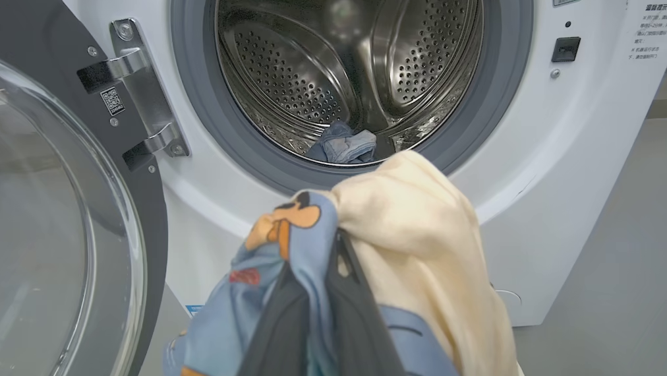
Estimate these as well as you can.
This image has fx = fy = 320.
Prompt: Pixel x=524, y=318 is further than pixel x=562, y=6 by how much? Reply in plain English.
Response: The front-to-back separation from pixel x=562, y=6 back to pixel x=524, y=318 is 252 mm.

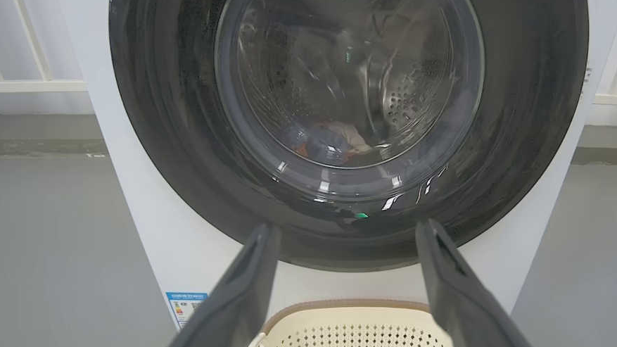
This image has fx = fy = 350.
Prompt: Pixel x=295, y=284 is further than pixel x=456, y=122 by how much? Reply in plain English.
Response: The front-to-back separation from pixel x=456, y=122 back to pixel x=295, y=284 is 145 mm.

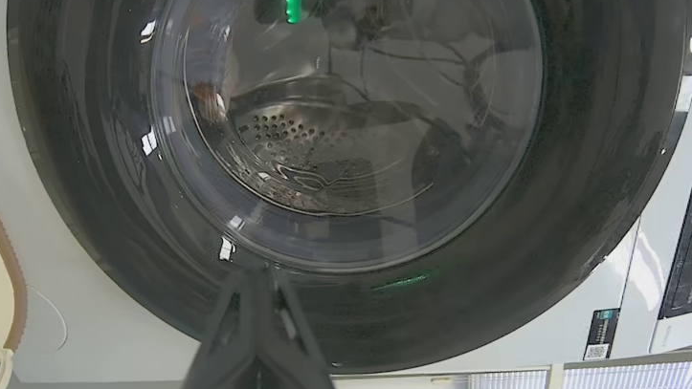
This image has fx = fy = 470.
Prompt: Pixel x=183, y=110 is further than pixel x=44, y=95 by how much? Reply in plain English.
Response: The front-to-back separation from pixel x=44, y=95 back to pixel x=183, y=110 is 63 mm.

